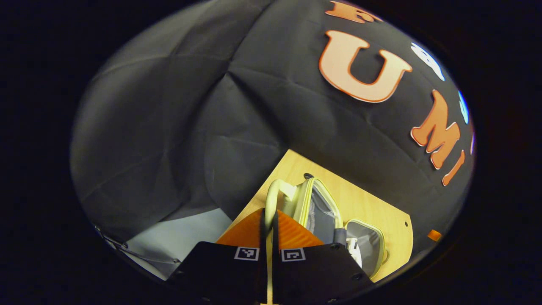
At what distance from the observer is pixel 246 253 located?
0.062 m

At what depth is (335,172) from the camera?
63.5 centimetres

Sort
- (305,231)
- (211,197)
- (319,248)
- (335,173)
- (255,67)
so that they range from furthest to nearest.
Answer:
1. (211,197)
2. (335,173)
3. (255,67)
4. (305,231)
5. (319,248)

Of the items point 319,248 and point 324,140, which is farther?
point 324,140

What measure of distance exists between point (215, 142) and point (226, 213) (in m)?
0.594

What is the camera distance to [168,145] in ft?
1.535

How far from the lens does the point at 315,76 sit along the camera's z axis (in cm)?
41.0

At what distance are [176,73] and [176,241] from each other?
39.82 inches

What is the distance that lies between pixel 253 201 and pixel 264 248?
0.308 m

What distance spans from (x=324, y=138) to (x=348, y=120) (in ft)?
0.464

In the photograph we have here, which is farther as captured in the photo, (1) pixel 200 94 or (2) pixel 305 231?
(1) pixel 200 94

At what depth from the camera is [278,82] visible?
481 mm

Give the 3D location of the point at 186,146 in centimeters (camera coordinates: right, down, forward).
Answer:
(-40.3, -4.8, 55.9)

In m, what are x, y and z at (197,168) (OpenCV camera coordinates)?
(-0.395, 0.079, 0.662)

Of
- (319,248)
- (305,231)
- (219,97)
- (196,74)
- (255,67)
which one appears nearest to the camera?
(319,248)

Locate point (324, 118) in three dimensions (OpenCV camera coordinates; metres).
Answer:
(0.222, -0.169, 0.499)

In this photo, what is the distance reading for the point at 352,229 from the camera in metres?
0.314

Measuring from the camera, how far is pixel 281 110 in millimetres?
560

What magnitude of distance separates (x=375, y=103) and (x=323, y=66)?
25.1 cm

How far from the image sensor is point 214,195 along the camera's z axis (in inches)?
30.81

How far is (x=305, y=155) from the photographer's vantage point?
0.655 meters

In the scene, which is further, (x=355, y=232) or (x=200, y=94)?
(x=200, y=94)

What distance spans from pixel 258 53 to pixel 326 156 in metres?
0.620
